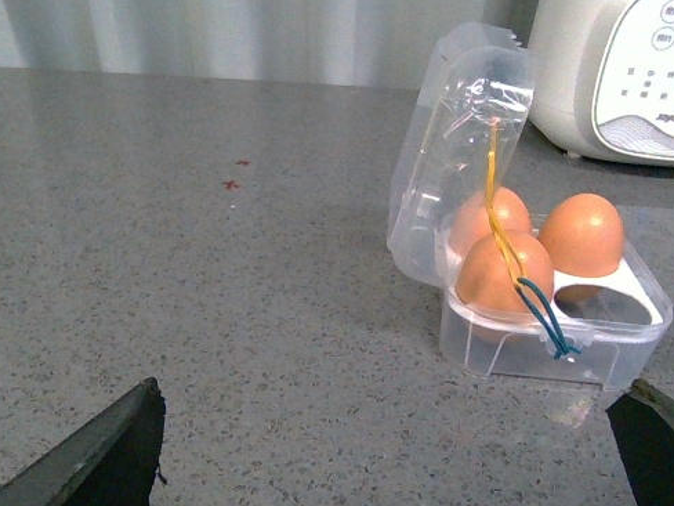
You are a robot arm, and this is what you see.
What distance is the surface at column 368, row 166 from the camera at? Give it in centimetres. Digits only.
47.3
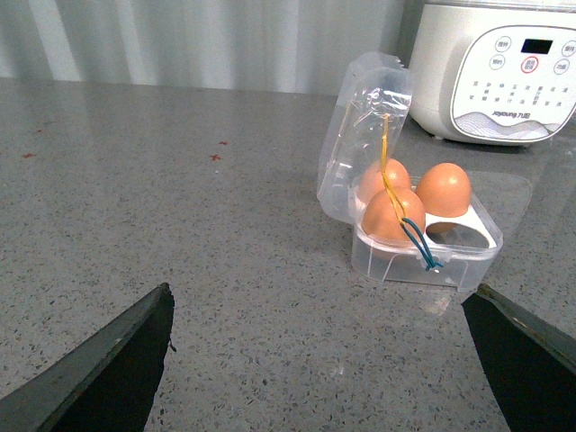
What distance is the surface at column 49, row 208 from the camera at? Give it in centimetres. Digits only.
30.9
